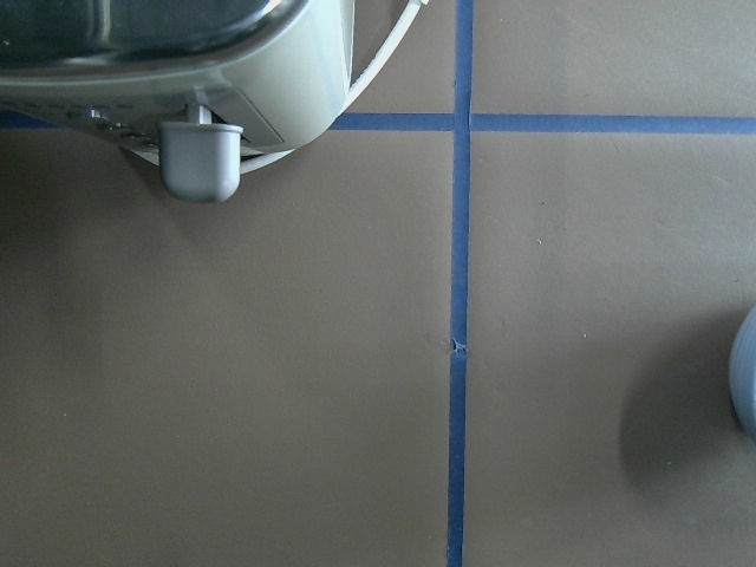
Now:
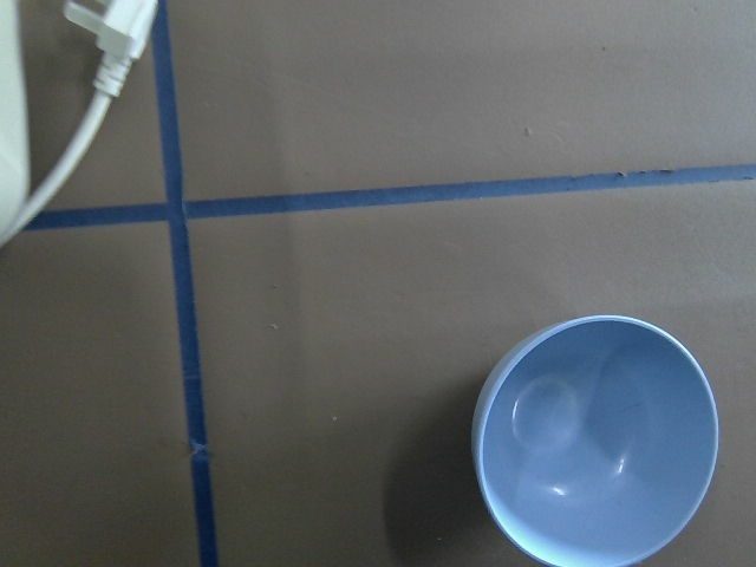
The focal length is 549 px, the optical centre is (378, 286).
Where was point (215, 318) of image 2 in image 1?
[486, 227]
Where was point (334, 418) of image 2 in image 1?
[585, 335]
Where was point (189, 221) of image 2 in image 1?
[473, 133]
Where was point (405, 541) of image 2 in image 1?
[637, 460]
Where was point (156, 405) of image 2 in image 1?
[425, 303]
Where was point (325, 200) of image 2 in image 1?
[601, 122]
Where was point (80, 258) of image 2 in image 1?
[373, 159]
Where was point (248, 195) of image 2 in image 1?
[530, 112]
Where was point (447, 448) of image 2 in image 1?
[687, 377]
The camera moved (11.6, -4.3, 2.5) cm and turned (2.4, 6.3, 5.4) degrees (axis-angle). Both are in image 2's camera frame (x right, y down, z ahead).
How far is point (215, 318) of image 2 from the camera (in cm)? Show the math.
In image 1: (486, 227)
Lens distortion: small
Without the rotation = (486, 227) rotated by (-2.4, -6.3, -5.4) degrees = (419, 244)
Disparity in x = 419 - 215 = 204 px
Pixels from centre = 419 - 378 = 41 px
Depth = (focal length * move right - pixels from centre * move ahead) / disparity = (549 * 11.6 - 41 * 2.5) / 204 = (6368.4 - 102.5) / 204 = 6265.9 / 204 = 30.7 cm
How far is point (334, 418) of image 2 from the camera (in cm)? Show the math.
In image 1: (585, 335)
Lens distortion: small
Without the rotation = (585, 335) rotated by (-2.4, -6.3, -5.4) degrees = (524, 340)
Disparity in x = 524 - 334 = 190 px
Pixels from centre = 524 - 378 = 146 px
Depth = (focal length * move right - pixels from centre * move ahead) / disparity = (549 * 11.6 - 146 * 2.5) / 190 = (6368.4 - 365) / 190 = 6003.4 / 190 = 31.6 cm
